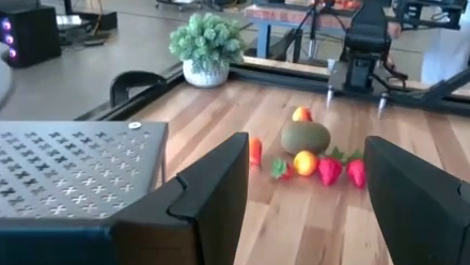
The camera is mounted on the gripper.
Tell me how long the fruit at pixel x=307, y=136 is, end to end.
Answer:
2.8 inches
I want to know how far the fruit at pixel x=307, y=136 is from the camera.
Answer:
19.4 inches
